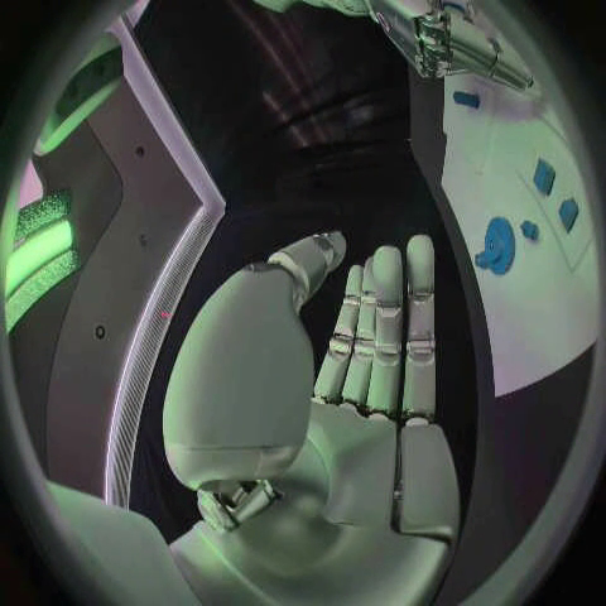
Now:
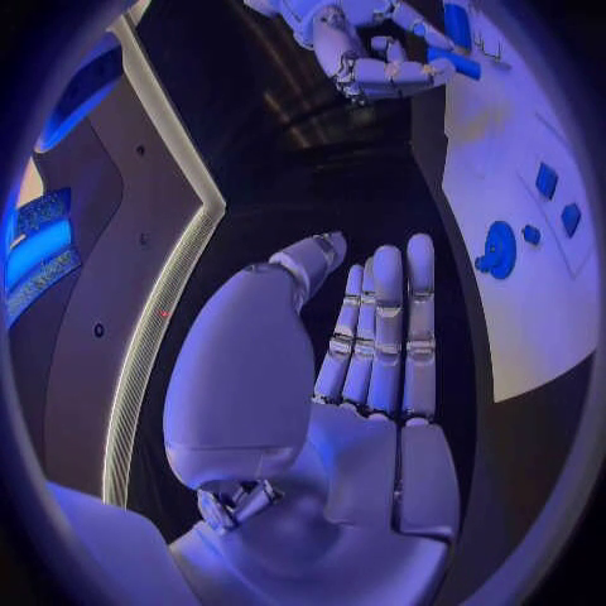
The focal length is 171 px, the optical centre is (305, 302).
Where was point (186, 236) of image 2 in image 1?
[186, 237]
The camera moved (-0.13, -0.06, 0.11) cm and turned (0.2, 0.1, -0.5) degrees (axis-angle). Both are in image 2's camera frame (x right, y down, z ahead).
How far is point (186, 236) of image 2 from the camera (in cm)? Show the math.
In image 1: (186, 237)
Lens distortion: too large to triangulate
Depth by eye: about 127.9 cm
